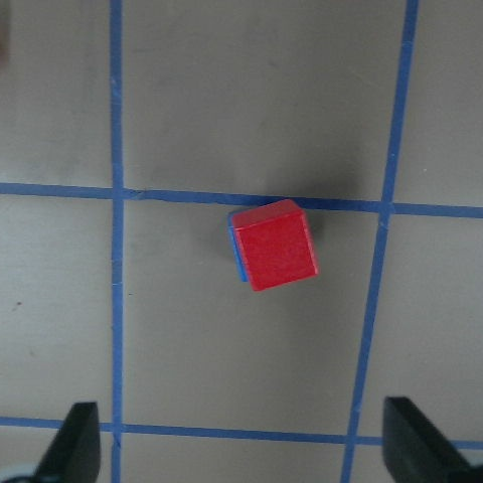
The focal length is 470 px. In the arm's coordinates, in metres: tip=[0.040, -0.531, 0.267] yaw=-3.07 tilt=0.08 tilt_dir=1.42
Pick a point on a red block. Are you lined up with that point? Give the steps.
Red block: at (274, 240)
Spot straight below the gripper: (221, 250)
Error right in the image ≈ 0.035 m
Error up in the image ≈ 0.026 m
Image right, in the arm's axes = (cos(yaw), sin(yaw)) = (cos(-3.07), sin(-3.07)) = (-0.997, -0.072)
Image up, in the arm's axes = (-sin(yaw), cos(yaw)) = (0.072, -0.997)
Move = error right × image right + error up × image up = 0.035 × (-0.997, -0.072) + 0.026 × (0.072, -0.997) = (-0.033, -0.028) m
Target = tip + move = (0.040, -0.531) + (-0.033, -0.028) = (0.007, -0.559) m
Distance to move = √((-0.033)² + (-0.028)²) = 0.043 m
Lined up (within 0.02 m)? 0.043 ≥ 0.02, so no
